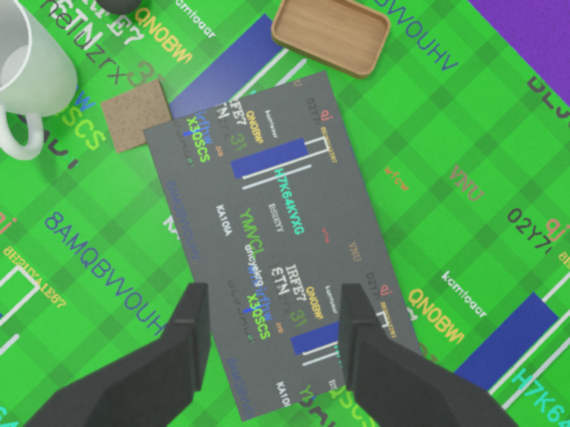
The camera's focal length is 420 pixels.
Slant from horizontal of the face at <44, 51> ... 87°
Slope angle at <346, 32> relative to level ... 0°
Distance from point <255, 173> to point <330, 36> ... 14.4 centimeters
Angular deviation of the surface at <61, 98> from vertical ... 7°
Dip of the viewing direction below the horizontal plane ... 88°
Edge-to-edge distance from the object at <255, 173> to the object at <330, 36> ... 2.3 centimeters
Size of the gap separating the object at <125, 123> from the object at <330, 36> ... 9.9 centimeters
